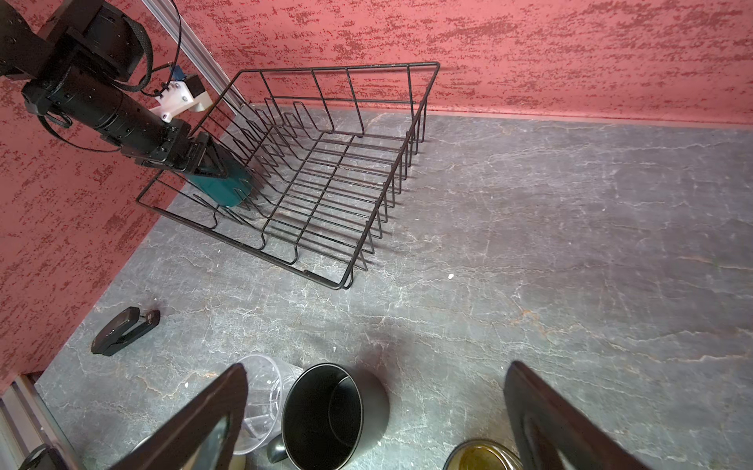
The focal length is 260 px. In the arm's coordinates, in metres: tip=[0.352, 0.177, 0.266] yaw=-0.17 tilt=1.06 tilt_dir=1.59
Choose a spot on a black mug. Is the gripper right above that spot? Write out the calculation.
Black mug: at (325, 411)
Where the gripper would land: (443, 400)
Gap right in the image: about -0.137 m
Gap up in the image: about -0.011 m
Image right, in the arm's axes = (cos(yaw), sin(yaw)) = (cos(-0.17), sin(-0.17)) = (0.986, -0.169)
Image up, in the arm's axes = (-sin(yaw), cos(yaw)) = (0.169, 0.986)
Move = gap right * image right + gap up * image up = -0.137 * (0.986, -0.169) + (-0.011) * (0.169, 0.986) = (-0.137, 0.012) m
New position = tip + move = (0.352, 0.177) + (-0.137, 0.012) = (0.215, 0.189) m
Length of the move = sqrt((-0.137)^2 + 0.012^2) = 0.138 m
Lined up (within 0.02 m)? 0.138 >= 0.02, so no
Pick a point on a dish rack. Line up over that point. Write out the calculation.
Dish rack: at (423, 100)
Where the gripper would land: (443, 400)
Gap right in the image: about 0.028 m (measured in the arm's xy plane; from this camera angle, the point appears left of the landing spot)
Gap up in the image: about 0.342 m
Image right, in the arm's axes = (cos(yaw), sin(yaw)) = (cos(-0.17), sin(-0.17)) = (0.986, -0.169)
Image up, in the arm's axes = (-sin(yaw), cos(yaw)) = (0.169, 0.986)
Move = gap right * image right + gap up * image up = 0.028 * (0.986, -0.169) + 0.342 * (0.169, 0.986) = (0.085, 0.332) m
New position = tip + move = (0.352, 0.177) + (0.085, 0.332) = (0.437, 0.509) m
Length of the move = sqrt(0.085^2 + 0.332^2) = 0.343 m
Lined up already (within 0.02 m)? 0.343 >= 0.02, so no
